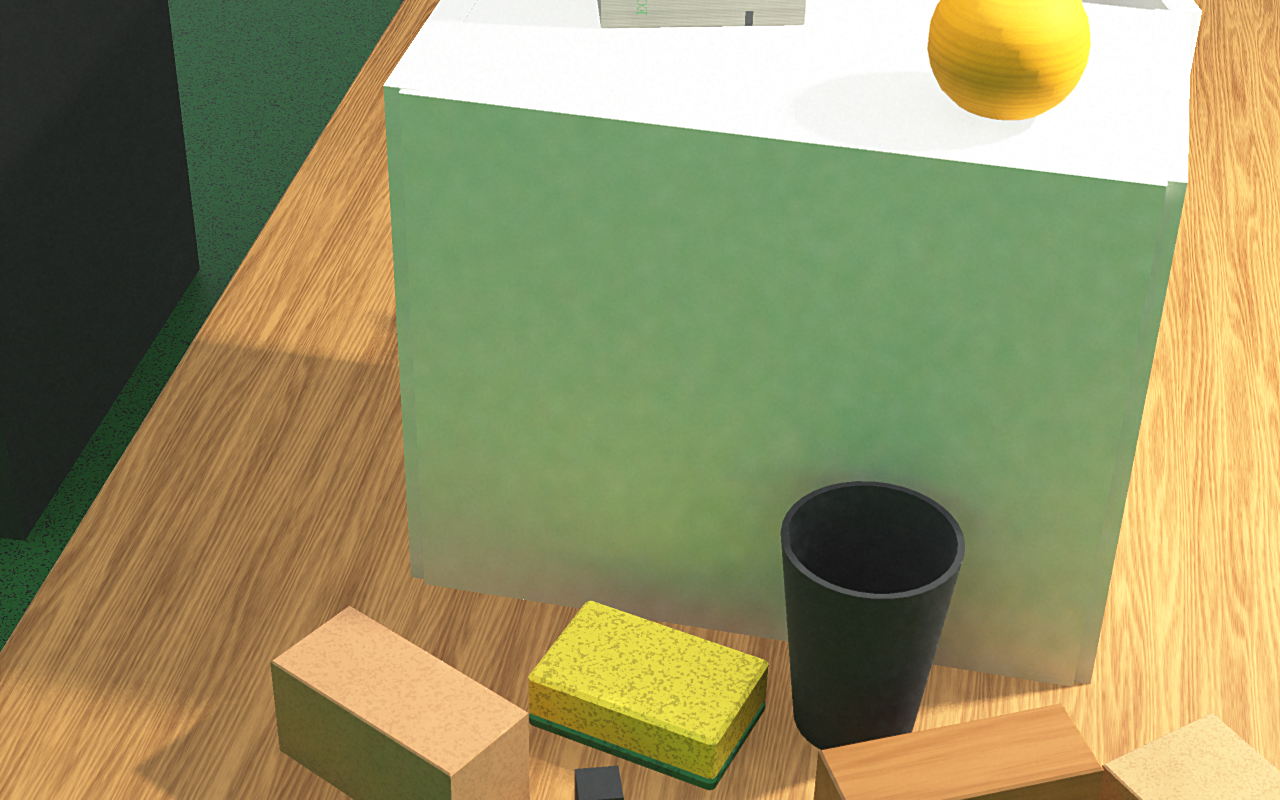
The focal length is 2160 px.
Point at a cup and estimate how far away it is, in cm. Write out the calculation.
Location: (861, 635)
Edges: (787, 619), (948, 607)
Size in pixels = √((948 - 787)² + (619 - 607)²) = 161 px
Physical size ≈ 6.7 cm
Distance = focal length · physical size / size in pixels = 2160 · 6.7 / 161 = 89.9 cm
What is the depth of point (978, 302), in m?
0.873
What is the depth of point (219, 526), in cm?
106.0
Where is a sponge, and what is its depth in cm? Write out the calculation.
Location: (648, 694)
Edges: (545, 655), (751, 730)
Size in pixels = √((751 - 545)² + (730 - 655)²) = 219 px
Physical size ≈ 9.5 cm
Distance = focal length · physical size / size in pixels = 2160 · 9.5 / 219 = 93.7 cm
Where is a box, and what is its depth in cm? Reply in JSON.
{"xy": [395, 719], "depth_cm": 87.8}
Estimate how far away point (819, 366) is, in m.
0.908
